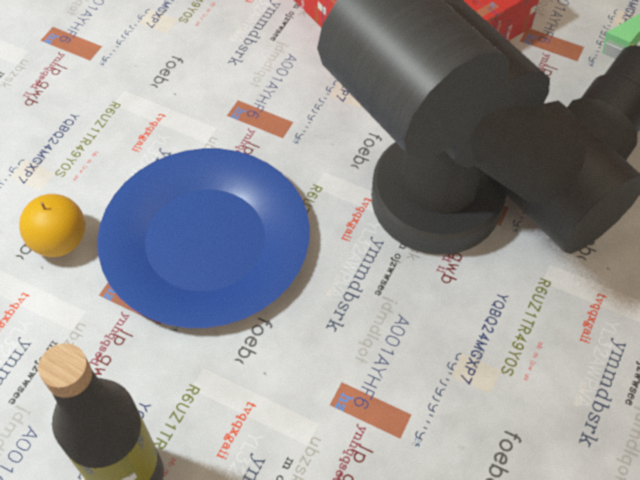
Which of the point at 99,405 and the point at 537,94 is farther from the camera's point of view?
the point at 537,94

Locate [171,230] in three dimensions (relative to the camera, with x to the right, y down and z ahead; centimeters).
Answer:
(-14.7, -0.9, 88.4)

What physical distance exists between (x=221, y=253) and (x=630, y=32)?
0.47m

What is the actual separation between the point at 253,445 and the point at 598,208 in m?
0.37

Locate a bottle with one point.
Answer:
(97,420)

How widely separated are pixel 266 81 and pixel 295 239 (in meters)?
0.22

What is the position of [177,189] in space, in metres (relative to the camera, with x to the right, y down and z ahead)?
(-0.144, -0.051, 0.907)

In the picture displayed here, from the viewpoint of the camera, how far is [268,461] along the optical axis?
76.7 centimetres

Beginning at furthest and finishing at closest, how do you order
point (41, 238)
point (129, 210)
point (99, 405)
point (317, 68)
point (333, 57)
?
point (317, 68) > point (129, 210) > point (41, 238) > point (333, 57) > point (99, 405)

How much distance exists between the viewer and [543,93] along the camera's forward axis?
739 millimetres

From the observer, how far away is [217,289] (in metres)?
0.85

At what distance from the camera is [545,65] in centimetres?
100.3

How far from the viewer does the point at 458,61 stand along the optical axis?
62.1 cm

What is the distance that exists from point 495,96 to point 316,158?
0.933 ft

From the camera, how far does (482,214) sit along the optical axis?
0.86 meters

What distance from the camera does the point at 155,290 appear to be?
84.3 cm

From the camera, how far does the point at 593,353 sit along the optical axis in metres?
0.82
